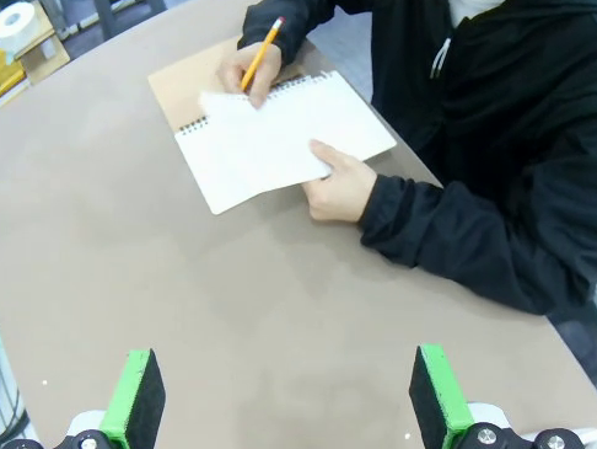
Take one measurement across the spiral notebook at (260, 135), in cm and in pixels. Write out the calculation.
Physical span ≈ 25.2 cm
Opposite edges: (187, 161), (362, 100)
Span in the image = sqrt((362 - 187)^2 + (161 - 100)^2) = 185 px
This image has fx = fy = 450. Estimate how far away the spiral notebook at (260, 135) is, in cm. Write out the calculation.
Distance = focal length * physical span / span in the image = 450 * 25.2 / 185 = 61.3 cm
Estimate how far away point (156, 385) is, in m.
0.124
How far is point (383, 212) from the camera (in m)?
0.472
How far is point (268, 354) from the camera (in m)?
0.470
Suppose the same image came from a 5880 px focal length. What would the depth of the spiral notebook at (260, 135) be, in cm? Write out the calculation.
Distance = focal length * physical span / span in the image = 5880 * 25.2 / 185 = 801.0 cm
